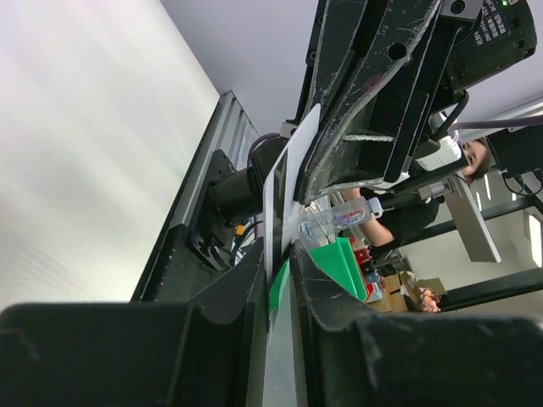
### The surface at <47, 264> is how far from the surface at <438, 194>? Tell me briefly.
918 mm

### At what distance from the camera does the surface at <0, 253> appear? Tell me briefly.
The camera is 196 mm from the surface at <0, 253>.

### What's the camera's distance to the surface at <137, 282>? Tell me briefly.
The depth is 286 mm.

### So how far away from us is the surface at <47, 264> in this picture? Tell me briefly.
Around 219 mm.

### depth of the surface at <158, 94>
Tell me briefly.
The depth is 422 mm.

